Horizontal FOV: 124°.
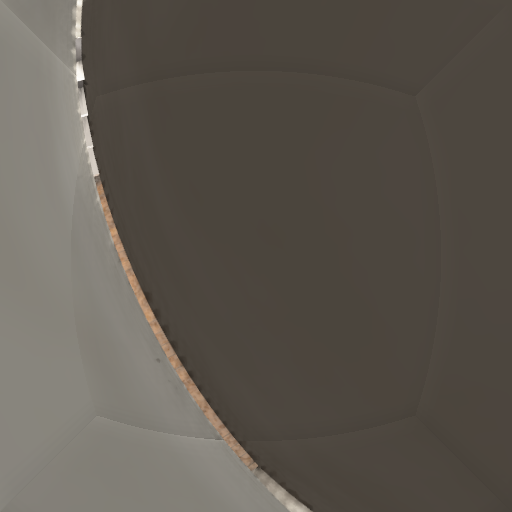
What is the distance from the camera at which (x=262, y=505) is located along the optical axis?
17.2 centimetres

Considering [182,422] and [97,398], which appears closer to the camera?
[97,398]

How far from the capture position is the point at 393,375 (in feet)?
0.218

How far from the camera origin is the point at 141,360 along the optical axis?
0.175 meters

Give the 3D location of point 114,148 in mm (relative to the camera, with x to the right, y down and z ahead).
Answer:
(-303, -230, 405)

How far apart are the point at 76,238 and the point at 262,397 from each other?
0.217 meters

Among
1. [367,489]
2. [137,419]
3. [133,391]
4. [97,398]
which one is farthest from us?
[367,489]

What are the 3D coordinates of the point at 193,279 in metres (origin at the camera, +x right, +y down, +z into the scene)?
(-0.060, 0.023, 0.221)

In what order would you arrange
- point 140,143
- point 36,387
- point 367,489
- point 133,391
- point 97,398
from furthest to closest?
point 140,143 > point 367,489 > point 133,391 > point 97,398 > point 36,387

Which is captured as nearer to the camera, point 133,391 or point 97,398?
point 97,398

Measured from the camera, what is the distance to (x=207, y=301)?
8.35 inches

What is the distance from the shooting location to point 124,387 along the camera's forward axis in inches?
3.02

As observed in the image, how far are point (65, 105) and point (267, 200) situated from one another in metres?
0.356

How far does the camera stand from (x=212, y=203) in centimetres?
12.5

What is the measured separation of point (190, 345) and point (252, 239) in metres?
0.477

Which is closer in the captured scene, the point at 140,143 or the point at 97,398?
the point at 97,398

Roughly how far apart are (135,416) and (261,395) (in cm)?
17.3

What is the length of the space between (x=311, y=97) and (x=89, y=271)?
0.155 meters

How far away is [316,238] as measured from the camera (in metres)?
0.075

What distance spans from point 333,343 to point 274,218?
0.056m

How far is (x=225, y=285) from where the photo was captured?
157 mm

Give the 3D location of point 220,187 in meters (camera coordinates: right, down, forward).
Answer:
(-0.017, -0.034, 0.111)

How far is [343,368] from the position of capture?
0.089 meters
